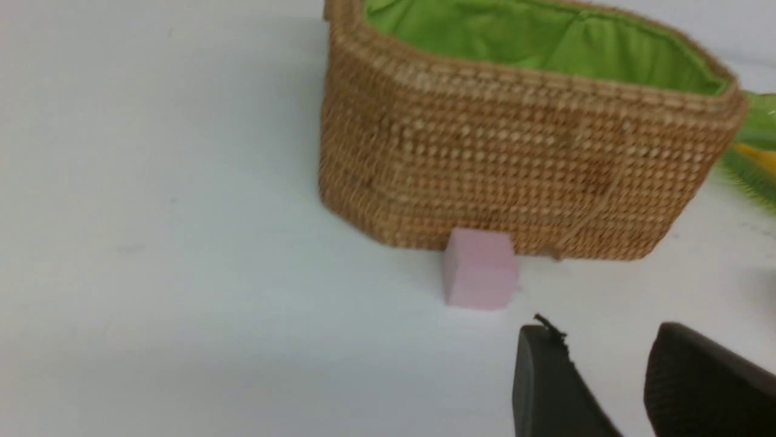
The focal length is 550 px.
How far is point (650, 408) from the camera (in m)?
0.12
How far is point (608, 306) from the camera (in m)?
0.35
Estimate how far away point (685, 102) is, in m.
0.31
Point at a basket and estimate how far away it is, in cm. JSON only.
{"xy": [515, 164], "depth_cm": 31.7}
